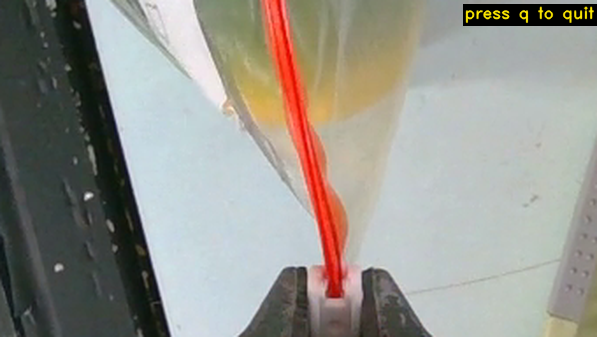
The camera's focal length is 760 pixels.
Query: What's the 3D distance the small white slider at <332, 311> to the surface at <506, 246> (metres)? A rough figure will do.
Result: 0.24 metres
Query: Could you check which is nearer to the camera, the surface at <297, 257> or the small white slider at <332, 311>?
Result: the small white slider at <332, 311>
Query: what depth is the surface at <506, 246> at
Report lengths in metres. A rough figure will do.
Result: 0.35 metres
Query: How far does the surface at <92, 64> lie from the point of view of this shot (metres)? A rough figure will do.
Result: 0.38 metres
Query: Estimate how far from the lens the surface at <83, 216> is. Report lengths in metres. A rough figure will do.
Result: 0.37 metres
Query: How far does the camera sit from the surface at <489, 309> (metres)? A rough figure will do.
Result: 0.35 metres
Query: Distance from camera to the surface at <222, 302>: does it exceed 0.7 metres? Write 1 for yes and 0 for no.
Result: 0
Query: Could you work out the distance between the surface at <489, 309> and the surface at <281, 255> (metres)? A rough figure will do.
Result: 0.10 metres
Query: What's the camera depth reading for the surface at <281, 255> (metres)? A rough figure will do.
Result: 0.36 metres
